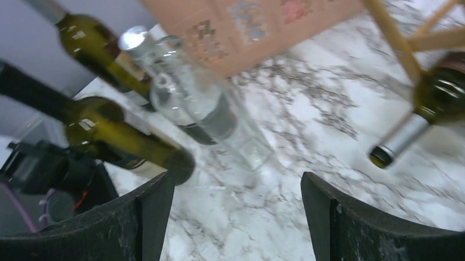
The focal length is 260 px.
To get the bottle @ column 101, row 133 more centred, should the arm rotate the camera a bit left?
Answer: Yes.
Shifting the gripper to the camera's right: is that moving closer to the silver cap @ column 136, row 41?
Answer: No.
Is the gripper's horizontal pixel coordinate larger or smaller than the bottle @ column 101, row 133's, when x is measured from the right edge of the camera image?
Answer: Smaller.
